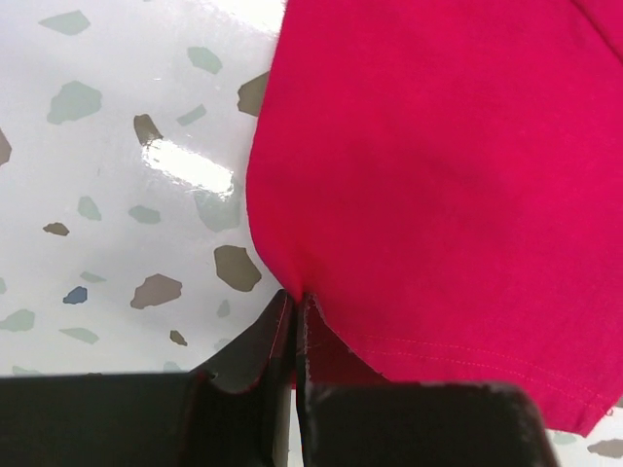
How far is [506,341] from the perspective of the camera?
16.0 cm

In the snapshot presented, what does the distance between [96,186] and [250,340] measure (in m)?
0.09

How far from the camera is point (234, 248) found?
145mm

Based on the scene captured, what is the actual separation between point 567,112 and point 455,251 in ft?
0.20

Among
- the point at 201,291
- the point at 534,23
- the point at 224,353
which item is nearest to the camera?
the point at 224,353

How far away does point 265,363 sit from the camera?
0.263ft

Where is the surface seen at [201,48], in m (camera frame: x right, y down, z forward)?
(-0.038, -0.062, 0.123)

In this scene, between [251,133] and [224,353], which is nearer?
[224,353]

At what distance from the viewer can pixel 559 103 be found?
131 millimetres

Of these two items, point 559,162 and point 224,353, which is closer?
point 224,353

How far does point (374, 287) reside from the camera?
0.15 m

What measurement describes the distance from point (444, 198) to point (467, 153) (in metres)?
0.02

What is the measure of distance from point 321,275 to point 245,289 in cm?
3.1

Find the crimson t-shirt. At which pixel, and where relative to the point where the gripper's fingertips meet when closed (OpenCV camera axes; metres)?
(437,175), offset (0.051, -0.047, -0.011)

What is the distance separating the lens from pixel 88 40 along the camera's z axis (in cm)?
12.1

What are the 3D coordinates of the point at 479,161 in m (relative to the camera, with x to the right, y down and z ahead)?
(0.058, -0.027, 0.135)

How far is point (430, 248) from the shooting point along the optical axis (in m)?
0.15

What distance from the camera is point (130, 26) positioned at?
0.394ft
